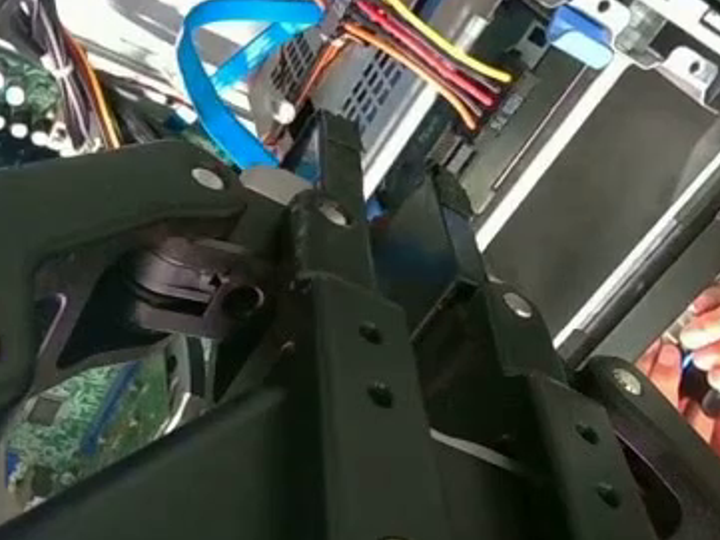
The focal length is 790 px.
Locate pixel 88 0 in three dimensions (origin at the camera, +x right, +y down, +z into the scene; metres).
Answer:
(-0.112, -0.112, 0.316)

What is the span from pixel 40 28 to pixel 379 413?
0.215 metres

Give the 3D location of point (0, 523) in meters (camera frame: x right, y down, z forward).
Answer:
(-0.031, 0.022, 0.069)

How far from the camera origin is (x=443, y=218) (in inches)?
5.68

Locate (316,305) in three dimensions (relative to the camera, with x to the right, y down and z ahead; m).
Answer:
(-0.005, 0.004, 0.094)

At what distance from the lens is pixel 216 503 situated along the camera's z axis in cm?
7.3

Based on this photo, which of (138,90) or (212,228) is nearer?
(212,228)

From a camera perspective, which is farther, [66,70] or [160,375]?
[160,375]

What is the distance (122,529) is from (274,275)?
53mm

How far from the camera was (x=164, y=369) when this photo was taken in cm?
37.3

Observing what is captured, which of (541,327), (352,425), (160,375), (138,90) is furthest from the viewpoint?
(160,375)

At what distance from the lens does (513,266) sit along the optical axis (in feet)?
1.025

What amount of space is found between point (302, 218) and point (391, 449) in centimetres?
4.5

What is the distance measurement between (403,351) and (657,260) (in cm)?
16.9

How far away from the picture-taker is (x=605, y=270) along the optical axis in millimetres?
249

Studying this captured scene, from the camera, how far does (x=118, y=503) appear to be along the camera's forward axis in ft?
0.223

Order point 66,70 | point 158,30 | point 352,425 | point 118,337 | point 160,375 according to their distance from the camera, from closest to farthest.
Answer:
point 352,425 < point 118,337 < point 66,70 < point 158,30 < point 160,375

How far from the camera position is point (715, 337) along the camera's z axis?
492 mm

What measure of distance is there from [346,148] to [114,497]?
89mm

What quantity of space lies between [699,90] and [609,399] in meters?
0.133

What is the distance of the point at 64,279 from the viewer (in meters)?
0.089

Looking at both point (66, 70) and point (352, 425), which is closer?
point (352, 425)

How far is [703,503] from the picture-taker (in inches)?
4.28
